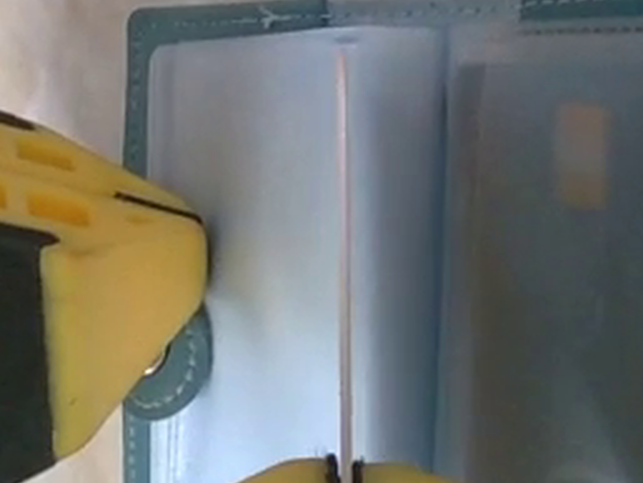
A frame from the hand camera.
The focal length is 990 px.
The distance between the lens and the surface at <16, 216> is 13.9 centimeters.
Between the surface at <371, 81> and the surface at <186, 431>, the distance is 8.1 centimeters.
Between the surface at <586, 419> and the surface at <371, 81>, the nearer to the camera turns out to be the surface at <586, 419>.
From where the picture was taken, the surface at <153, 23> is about 19.2 centimeters away.
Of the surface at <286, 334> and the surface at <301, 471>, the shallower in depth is the surface at <301, 471>.
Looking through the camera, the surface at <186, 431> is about 18.4 centimeters away.
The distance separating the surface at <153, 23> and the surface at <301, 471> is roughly 12.4 centimeters.
